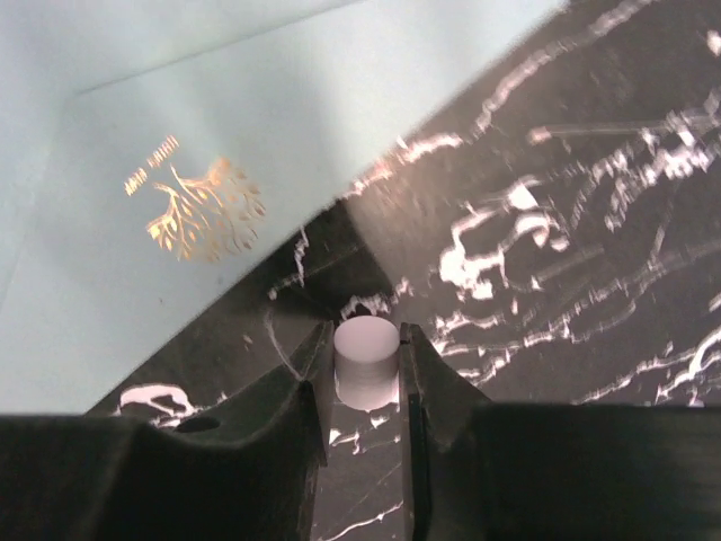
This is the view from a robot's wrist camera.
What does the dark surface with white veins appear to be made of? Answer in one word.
Marble
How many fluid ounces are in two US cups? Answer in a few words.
16 fluid ounces
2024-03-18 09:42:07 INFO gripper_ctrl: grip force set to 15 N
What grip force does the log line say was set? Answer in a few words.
15 N
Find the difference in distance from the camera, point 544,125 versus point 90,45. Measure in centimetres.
2.9 centimetres
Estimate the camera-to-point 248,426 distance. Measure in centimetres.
7.2 centimetres
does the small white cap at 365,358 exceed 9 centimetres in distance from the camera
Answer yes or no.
Yes
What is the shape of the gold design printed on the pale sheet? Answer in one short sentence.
It is shaped like a tree with leafy branches.
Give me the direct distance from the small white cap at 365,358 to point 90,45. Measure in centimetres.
10.0 centimetres
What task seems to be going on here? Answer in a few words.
Picking up or placing a small object
